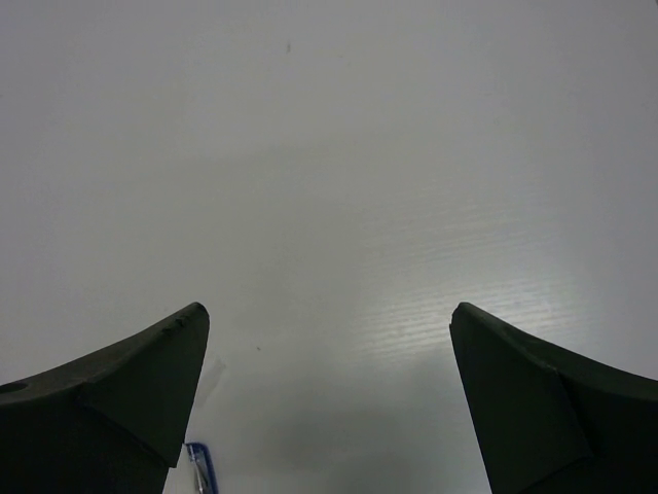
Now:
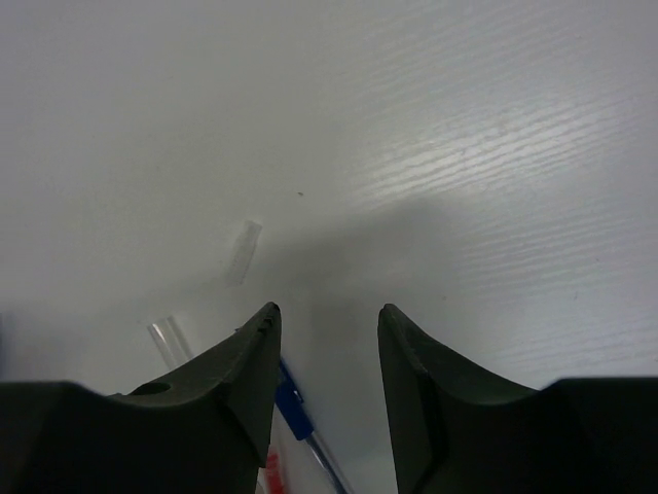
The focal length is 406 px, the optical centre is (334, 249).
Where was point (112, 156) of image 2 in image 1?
[138, 293]
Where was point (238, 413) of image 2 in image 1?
on the gripper
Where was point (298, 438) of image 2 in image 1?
out of view
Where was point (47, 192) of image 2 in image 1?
[84, 308]
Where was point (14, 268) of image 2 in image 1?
[38, 358]
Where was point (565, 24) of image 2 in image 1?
[447, 272]
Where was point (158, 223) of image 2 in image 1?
hidden
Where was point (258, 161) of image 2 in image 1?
[235, 319]
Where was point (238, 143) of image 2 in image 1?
[225, 304]
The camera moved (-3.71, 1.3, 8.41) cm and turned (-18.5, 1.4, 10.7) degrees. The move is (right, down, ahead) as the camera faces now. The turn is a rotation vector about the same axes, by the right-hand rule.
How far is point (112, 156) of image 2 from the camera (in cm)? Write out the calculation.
Same point in image 1: (138, 293)
Lens distortion: small
Corrected for the turn = (138, 293) rotated by (18.5, -1.4, -10.7) degrees = (124, 199)
Shift in y = 199 - 156 = 43 px
Pixels from centre = 199 - 249 = -50 px
Depth = (focal length * move down - pixels from centre * move ahead) / shift = (406 * 1.3 - (-50) * 8.41) / 43 = (527.8 - (-420.5)) / 43 = 948.3 / 43 = 22.1 cm
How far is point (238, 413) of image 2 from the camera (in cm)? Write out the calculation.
Same point in image 1: it moves with the camera, so can't triangulate
Depth by eye: about 8.0 cm
